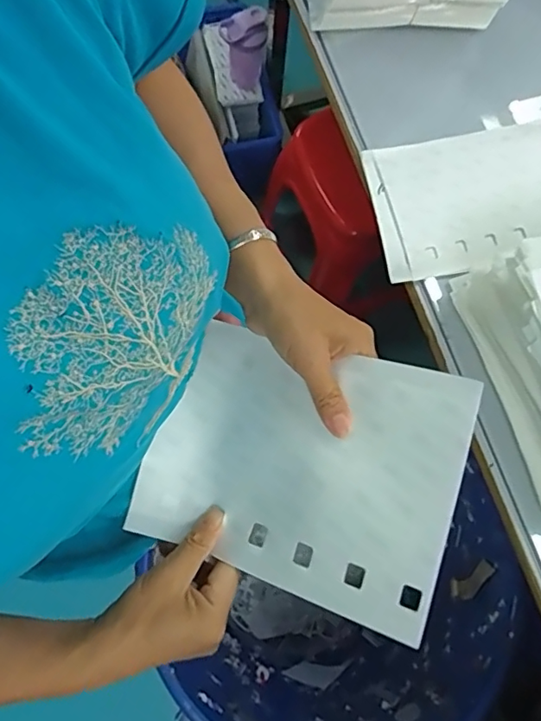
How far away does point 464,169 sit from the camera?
25.06 inches

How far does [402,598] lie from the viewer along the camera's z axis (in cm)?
34.2

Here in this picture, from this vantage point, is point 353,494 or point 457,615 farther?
point 457,615

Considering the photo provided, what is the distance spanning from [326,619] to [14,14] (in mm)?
1123

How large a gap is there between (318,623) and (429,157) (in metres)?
0.90

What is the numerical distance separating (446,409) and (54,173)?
26.4 centimetres

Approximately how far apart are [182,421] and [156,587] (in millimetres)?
119

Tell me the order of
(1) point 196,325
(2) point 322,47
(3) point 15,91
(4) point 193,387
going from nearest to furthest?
(3) point 15,91
(1) point 196,325
(4) point 193,387
(2) point 322,47

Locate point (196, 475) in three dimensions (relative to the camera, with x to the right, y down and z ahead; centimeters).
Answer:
(-5.6, 8.8, 40.9)

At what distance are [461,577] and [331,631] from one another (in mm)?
359

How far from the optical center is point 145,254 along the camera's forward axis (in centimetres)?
26.8

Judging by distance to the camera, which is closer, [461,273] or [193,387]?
[193,387]

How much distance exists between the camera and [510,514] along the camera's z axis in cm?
57.5

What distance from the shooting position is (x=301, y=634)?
41.75 inches

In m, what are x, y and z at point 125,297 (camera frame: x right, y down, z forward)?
(-0.072, -0.031, 0.268)

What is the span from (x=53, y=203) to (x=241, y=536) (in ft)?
0.87

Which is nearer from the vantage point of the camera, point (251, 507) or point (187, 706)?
point (251, 507)

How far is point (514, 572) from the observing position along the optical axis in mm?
707

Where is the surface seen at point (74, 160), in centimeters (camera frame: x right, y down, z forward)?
(-8.4, -8.6, 23.1)

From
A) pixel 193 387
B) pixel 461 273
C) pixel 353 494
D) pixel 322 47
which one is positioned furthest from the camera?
pixel 322 47

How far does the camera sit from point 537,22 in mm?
700

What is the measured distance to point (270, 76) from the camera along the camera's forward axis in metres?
1.23

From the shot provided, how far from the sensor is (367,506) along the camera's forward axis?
1.168ft
